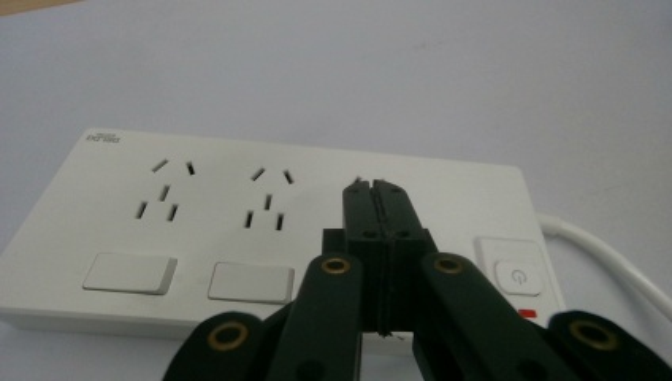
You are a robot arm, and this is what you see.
Query: between the power button and the spot at (70, 27) which is further from camera
Use a full sentence.
Result: Seen from the camera, of the power button and the spot at (70, 27) the further one is the spot at (70, 27).
Query: I'd like the distance from the camera to the spot at (132, 253). (in centimetres) Roughly is fine. Tell me briefly.
Result: The depth at the spot at (132, 253) is 13cm.
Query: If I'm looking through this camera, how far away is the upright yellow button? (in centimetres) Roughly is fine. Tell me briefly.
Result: I don't see an upright yellow button.
Query: If you stretched a string from the spot at (634, 210) straight to the spot at (152, 188), how long would it be? (in centimetres) Roughly is fine. Tell me briefly.
Result: The spot at (634, 210) and the spot at (152, 188) are 25cm apart.
